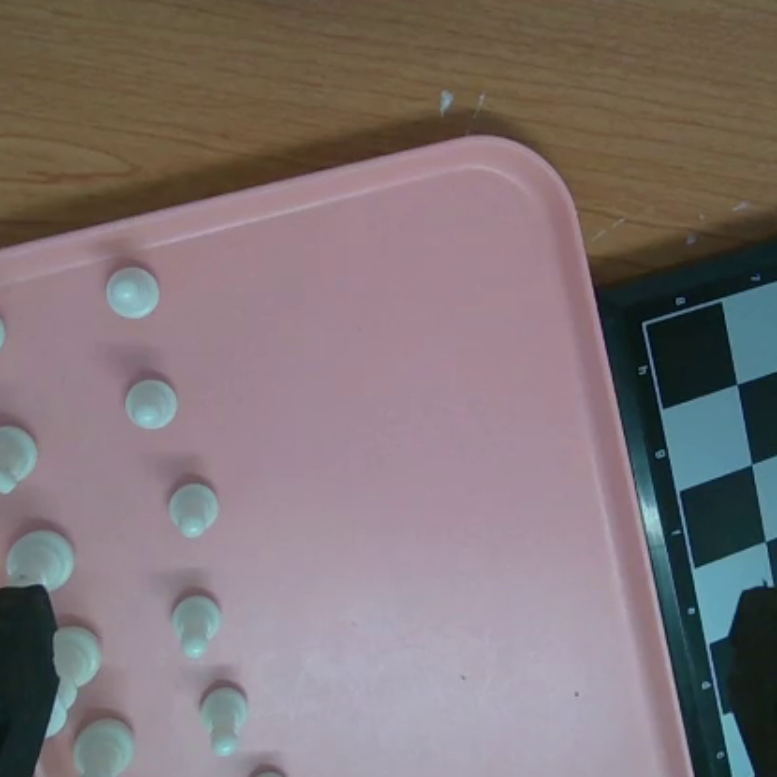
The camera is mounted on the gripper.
forward distance from the jaw tips along the tool axis to the bare tray at [395, 440] = 0.150 m
